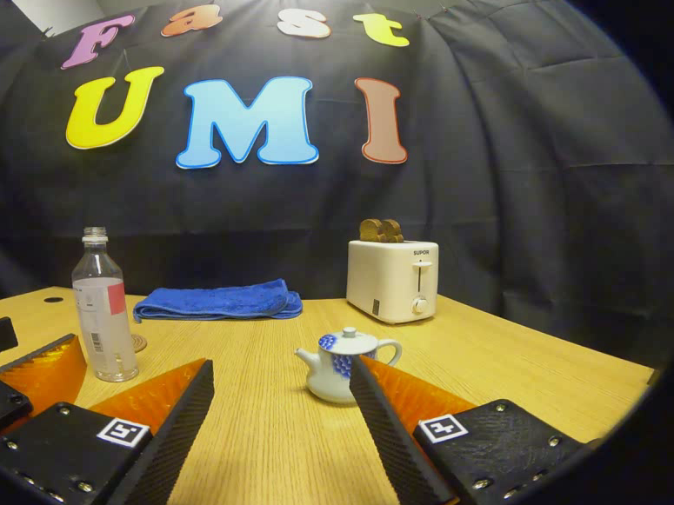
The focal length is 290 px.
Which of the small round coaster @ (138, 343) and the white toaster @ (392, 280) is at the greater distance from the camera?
white toaster
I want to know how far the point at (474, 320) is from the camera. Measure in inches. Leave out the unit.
20.1
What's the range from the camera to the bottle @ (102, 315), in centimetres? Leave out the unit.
20.8
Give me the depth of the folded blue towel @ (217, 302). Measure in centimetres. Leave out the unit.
52.3
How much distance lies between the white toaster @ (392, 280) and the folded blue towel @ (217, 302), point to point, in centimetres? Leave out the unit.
34.8
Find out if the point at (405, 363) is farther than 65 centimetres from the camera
nope
